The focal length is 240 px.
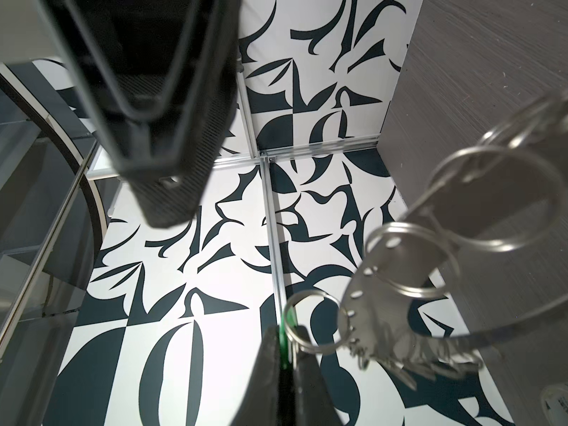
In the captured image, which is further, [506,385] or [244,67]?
[244,67]

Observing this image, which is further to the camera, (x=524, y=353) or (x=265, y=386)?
(x=524, y=353)

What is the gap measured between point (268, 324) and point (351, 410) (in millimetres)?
236

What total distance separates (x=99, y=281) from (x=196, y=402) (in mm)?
410

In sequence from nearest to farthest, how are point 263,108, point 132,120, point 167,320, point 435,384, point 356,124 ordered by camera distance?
point 132,120, point 435,384, point 167,320, point 263,108, point 356,124

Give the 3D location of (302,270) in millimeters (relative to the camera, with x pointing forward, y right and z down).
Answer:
(669, 54, 148)

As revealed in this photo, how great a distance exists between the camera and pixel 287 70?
66.3cm

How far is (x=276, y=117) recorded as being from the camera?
30.49 inches

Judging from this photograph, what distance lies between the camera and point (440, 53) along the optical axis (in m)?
0.485

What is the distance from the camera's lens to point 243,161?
2.861ft

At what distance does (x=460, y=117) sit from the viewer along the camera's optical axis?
461 millimetres

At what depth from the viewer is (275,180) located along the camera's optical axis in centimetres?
84.2

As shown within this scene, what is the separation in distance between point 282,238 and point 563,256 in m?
0.553

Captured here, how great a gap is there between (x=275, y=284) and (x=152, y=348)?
32.1cm

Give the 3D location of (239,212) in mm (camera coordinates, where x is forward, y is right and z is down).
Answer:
(780, -144, -5)

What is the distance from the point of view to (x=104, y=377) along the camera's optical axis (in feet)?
1.809

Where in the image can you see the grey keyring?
(388, 291)

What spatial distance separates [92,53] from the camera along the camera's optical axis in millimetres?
63
